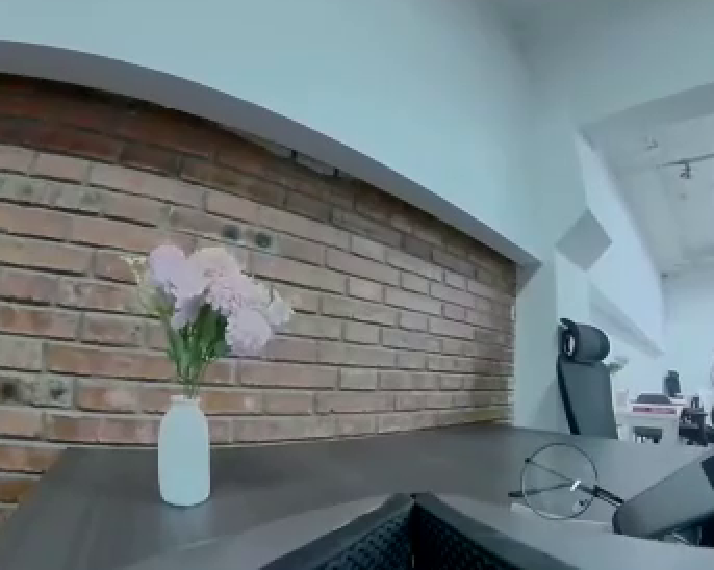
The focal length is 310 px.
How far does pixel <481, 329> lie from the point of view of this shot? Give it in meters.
I'd estimate 1.095 m.

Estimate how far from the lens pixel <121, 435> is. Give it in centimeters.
The depth is 48.1 cm.

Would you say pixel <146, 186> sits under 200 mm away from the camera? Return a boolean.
false

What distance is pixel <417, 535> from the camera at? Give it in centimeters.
Its depth is about 8.2 cm.

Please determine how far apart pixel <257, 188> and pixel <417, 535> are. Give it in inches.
About 30.0 in.

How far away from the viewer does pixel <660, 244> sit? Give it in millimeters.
Estimated at 3512 mm.

